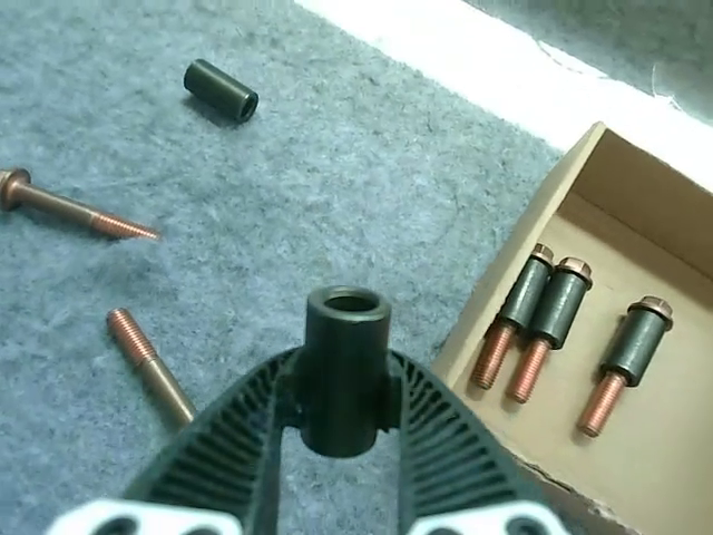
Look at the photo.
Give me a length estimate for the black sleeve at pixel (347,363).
3.9 cm.
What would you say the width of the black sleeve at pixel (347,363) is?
2.1 cm.
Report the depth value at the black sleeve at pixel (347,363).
10.8 cm.
